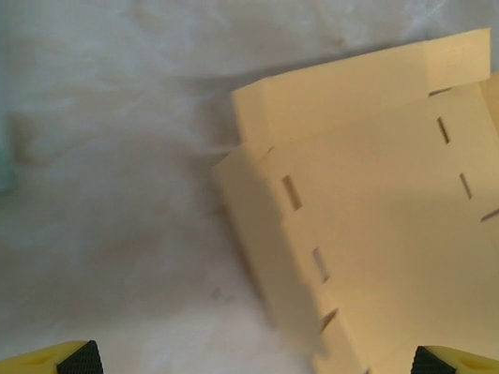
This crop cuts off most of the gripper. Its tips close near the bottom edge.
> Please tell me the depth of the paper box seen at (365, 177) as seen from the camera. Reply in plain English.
Its depth is about 24.2 cm.
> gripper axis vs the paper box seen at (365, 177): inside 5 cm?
no
